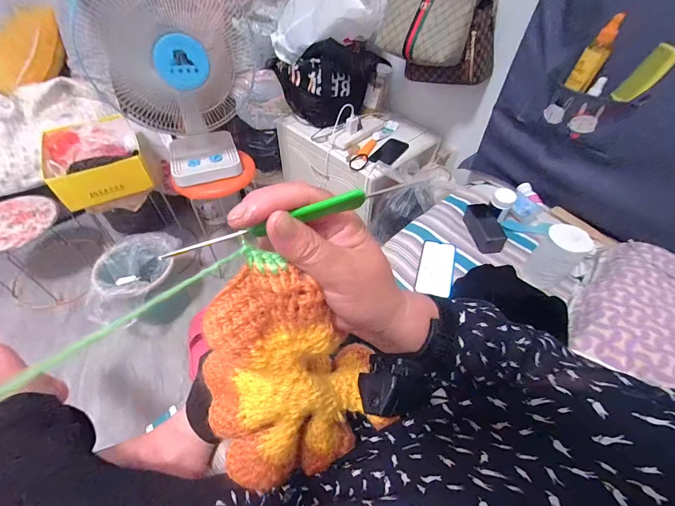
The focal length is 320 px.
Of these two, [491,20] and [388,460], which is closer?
[388,460]

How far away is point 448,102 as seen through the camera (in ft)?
4.15

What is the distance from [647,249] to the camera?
68.8 centimetres

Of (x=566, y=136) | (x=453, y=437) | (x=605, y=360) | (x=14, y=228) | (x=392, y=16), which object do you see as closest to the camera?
(x=453, y=437)

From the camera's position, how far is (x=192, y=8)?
4.855 feet

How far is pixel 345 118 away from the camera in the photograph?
3.790ft

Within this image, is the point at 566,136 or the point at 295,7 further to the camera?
the point at 295,7

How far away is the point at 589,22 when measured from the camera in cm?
72.6

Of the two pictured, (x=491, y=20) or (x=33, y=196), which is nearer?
(x=491, y=20)

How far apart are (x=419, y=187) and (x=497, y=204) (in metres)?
0.28

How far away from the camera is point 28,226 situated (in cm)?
121.5

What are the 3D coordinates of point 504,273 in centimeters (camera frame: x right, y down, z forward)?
(37.0, 4.6, 70.4)

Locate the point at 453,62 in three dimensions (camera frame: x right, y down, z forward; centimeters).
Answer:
(34.9, -57.2, 95.9)

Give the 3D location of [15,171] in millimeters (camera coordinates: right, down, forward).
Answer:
(-1340, -341, 1379)

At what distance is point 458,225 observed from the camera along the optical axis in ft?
2.80

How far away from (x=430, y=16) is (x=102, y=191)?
1.12 metres

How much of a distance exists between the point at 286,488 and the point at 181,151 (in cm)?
114.4

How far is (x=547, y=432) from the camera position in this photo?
8.38 inches

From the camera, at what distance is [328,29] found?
42.48 inches

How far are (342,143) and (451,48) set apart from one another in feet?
1.44

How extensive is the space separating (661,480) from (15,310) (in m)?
1.81

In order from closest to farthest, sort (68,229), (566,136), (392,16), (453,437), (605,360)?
(453,437) < (605,360) < (566,136) < (392,16) < (68,229)

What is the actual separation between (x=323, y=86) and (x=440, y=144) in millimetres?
529
